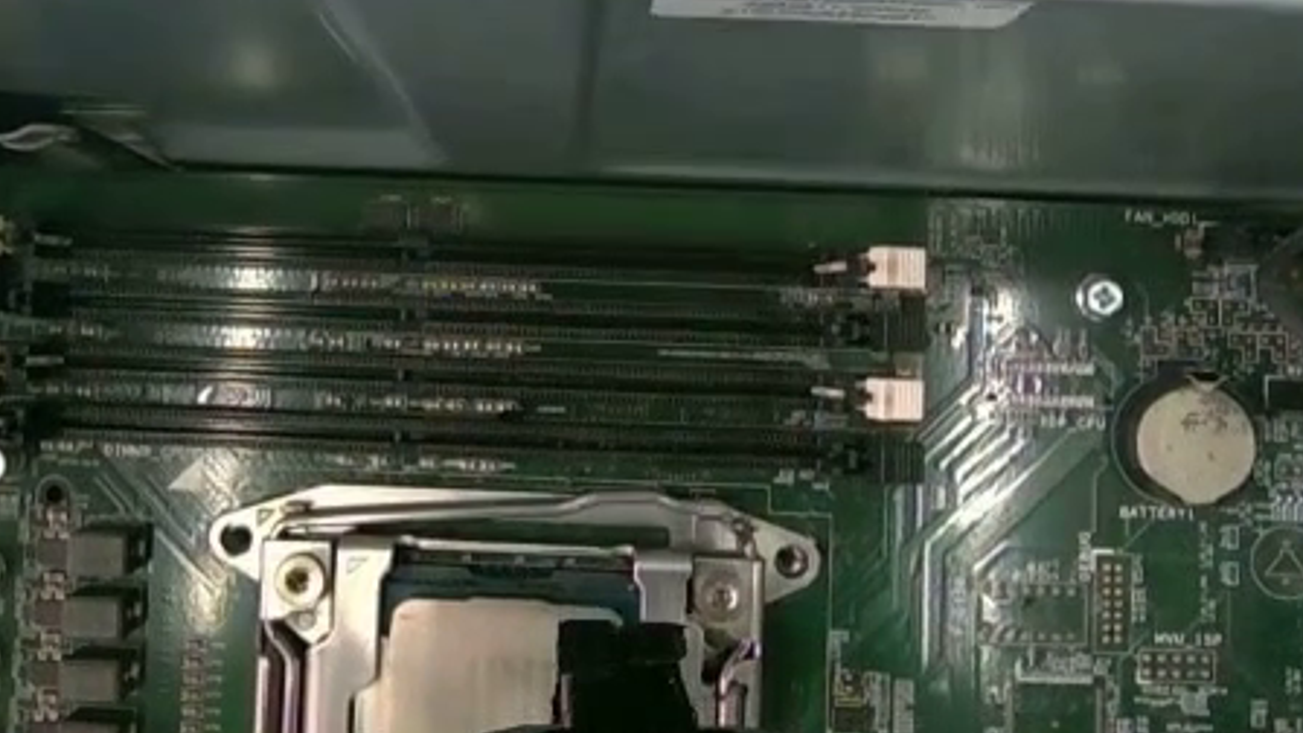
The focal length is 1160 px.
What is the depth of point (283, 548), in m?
0.19
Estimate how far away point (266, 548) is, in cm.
19.1
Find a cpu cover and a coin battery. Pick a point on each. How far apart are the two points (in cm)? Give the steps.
Cpu cover: pixel (513, 545), depth ≈ 19.0 cm
Coin battery: pixel (1196, 440), depth ≈ 19.0 cm
Gap across the image ≈ 11.5 cm
Depth gap = 19.0 − 19.0 = 0.0 cm
Straight-line distance = √(gap across the image² + depth gap²) = √(11.5² + 0.0²) = 11.5 cm
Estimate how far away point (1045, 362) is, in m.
0.20
